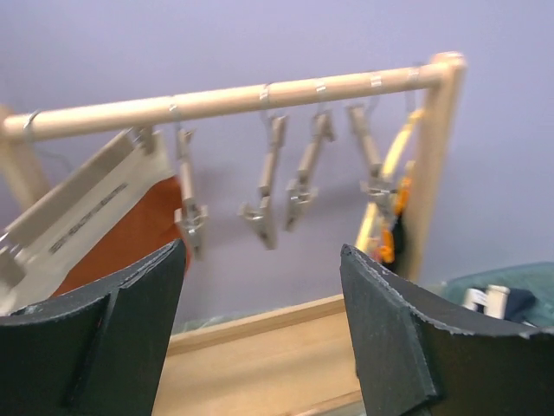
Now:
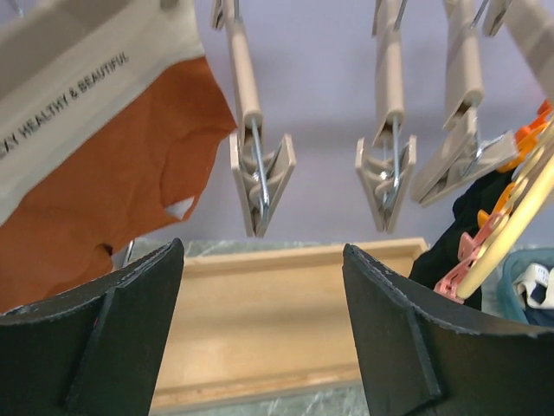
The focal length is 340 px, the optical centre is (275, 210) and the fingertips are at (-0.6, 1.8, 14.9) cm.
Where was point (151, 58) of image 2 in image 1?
[140, 182]
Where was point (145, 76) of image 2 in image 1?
[138, 193]
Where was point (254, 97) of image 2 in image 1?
[188, 193]
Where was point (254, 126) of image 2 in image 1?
[189, 205]
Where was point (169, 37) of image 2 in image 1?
[151, 169]
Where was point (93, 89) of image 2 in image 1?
[107, 205]
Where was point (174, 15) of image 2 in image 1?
[153, 156]
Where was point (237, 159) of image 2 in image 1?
[178, 221]
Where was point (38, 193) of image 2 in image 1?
[76, 271]
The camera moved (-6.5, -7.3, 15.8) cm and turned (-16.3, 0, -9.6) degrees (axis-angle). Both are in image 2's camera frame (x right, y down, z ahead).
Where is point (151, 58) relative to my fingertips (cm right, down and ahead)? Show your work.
Same point in image 1: (140, 182)
Lens distortion: small
With the camera's turn undone = (140, 182) rotated by (16.3, 0, 9.6) degrees = (145, 55)
Parallax in x = 145 − 151 = -6 px, too small to triangulate
Estimated depth ≈ 31.2 cm
Right of the camera ≈ -11.6 cm
Down from the camera ≈ -14.1 cm
From the fingertips = (right, down, depth) − fingertips = (-11.6, -14.1, 31.2) − (-0.6, 1.8, 14.9) = (-11.0, -15.9, 16.3) cm
Would closing now pinch that exact spot? no
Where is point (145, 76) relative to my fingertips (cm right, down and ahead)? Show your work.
Same point in image 1: (138, 193)
Lens distortion: small
With the camera's turn undone = (138, 193) rotated by (16.3, 0, 9.6) degrees = (142, 67)
Parallax in y = 67 − 76 = -9 px, too small to triangulate
Estimated depth ≈ 31.6 cm
Right of the camera = (x − centre x) × depth ÷ focal length = (145 − 275) × 31.6 ÷ 340 = -12.1 cm
Down from the camera = (y − centre y) × depth ÷ focal length = (76 − 210) × 31.6 ÷ 340 = -12.5 cm
From the fingertips = (right, down, depth) − fingertips = (-12.1, -12.5, 31.6) − (-0.6, 1.8, 14.9) = (-11.5, -14.3, 16.7) cm
Would closing now pinch that exact spot? no
